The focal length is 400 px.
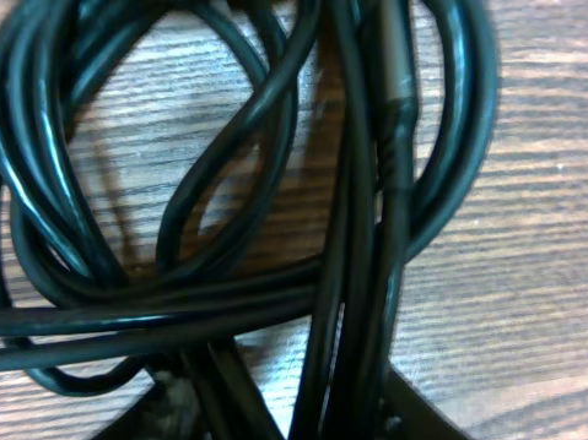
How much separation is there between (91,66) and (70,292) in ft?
0.180

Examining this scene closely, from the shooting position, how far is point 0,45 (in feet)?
0.294

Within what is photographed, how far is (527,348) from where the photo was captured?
120 millimetres

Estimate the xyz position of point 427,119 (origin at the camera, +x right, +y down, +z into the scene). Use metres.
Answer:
(0.036, -0.027, 0.107)

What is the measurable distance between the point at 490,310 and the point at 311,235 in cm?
5.8

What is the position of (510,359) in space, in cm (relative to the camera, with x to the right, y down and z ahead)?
(6.5, 4.2, 12.0)

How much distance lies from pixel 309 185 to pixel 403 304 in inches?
1.72

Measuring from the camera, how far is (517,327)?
11.9 centimetres

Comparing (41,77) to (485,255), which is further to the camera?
(485,255)

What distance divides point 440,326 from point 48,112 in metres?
0.117

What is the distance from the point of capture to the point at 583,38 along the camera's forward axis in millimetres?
104

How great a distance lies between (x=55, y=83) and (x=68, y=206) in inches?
1.14

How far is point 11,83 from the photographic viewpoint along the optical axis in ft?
0.293

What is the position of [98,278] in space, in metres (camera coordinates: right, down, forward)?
(-0.049, 0.015, 0.098)

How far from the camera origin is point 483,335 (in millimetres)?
118

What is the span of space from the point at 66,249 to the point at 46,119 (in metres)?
0.031

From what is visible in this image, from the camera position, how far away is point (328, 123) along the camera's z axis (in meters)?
0.103

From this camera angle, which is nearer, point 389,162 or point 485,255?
point 389,162

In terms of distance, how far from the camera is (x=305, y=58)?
96mm

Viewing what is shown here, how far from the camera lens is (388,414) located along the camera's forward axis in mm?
65
